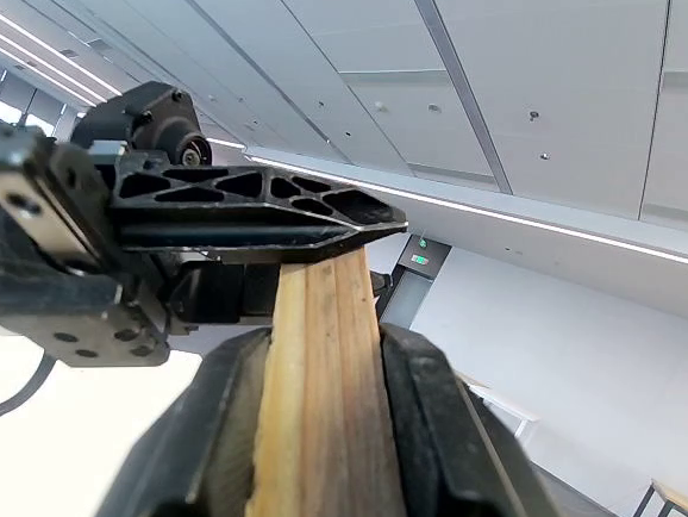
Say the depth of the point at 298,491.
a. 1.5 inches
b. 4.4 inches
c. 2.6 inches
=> c. 2.6 inches
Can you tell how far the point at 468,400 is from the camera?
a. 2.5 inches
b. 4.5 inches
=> a. 2.5 inches
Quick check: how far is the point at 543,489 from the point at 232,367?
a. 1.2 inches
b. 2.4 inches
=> b. 2.4 inches
